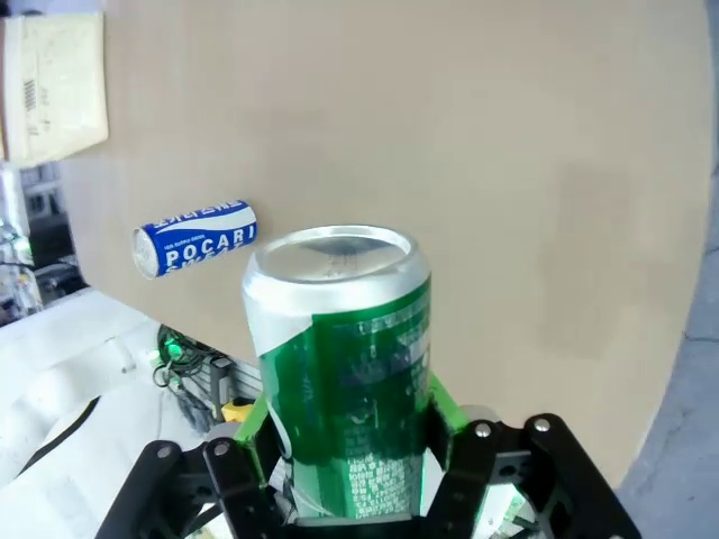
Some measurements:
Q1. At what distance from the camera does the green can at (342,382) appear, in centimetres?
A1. 10.0 cm

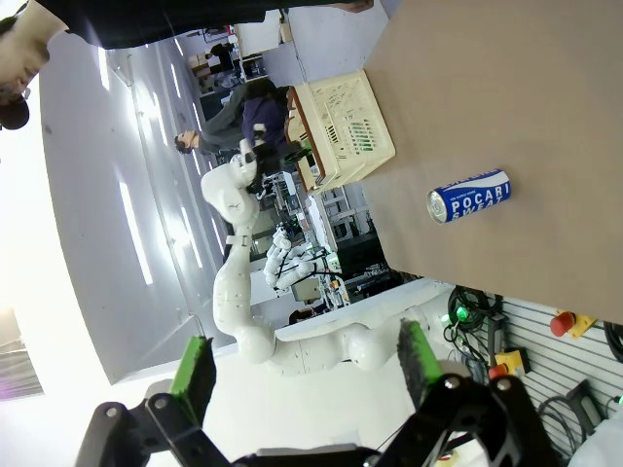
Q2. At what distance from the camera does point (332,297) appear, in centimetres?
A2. 359.3 cm

